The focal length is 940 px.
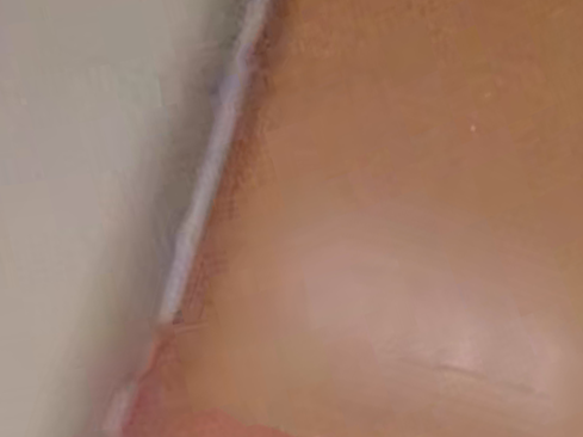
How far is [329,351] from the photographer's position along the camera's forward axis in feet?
2.958

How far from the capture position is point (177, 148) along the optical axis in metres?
0.720

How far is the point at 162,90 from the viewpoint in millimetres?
672

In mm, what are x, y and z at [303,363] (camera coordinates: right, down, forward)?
(10, 139, 901)

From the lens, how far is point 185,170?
2.419 ft

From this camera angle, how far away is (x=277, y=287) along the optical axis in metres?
0.838

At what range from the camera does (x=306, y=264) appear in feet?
2.688

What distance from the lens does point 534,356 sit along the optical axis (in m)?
0.905

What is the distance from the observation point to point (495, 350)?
0.941m

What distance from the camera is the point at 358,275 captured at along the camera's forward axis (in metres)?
0.843
